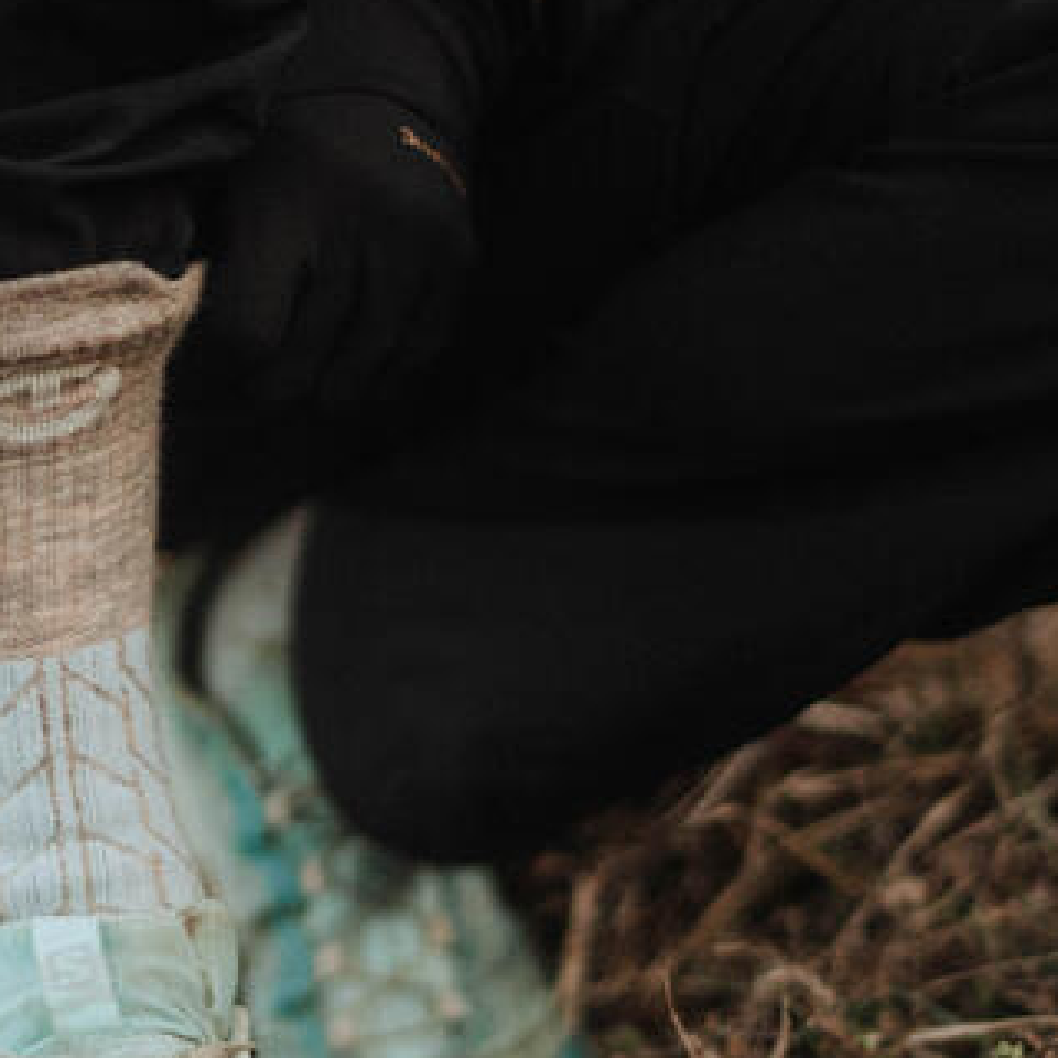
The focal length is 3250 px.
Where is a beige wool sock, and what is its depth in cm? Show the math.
Pixel: (31, 610)
Endpoints: (18, 914), (44, 279)
Span in pixels = √((44 - 18)² + (914 - 279)²) = 636 px
Actual span ≈ 14.8 cm
Distance from the camera = focal length · actual span / span in pixels = 3250 · 14.8 / 636 = 75.6 cm
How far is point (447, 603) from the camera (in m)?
0.92
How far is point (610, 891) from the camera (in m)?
1.01
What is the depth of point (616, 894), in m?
1.01
